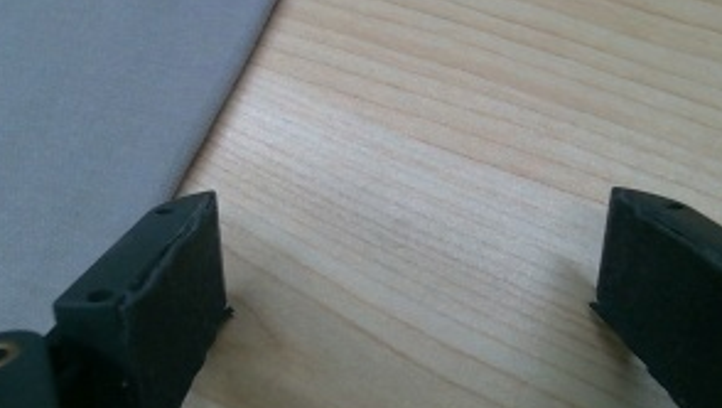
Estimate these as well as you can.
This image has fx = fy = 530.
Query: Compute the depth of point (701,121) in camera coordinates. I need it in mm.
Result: 126 millimeters
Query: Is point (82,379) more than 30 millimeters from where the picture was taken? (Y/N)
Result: Y
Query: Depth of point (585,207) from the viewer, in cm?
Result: 11.6 centimeters
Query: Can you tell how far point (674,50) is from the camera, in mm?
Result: 136 millimeters
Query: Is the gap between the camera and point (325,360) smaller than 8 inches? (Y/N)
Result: Y
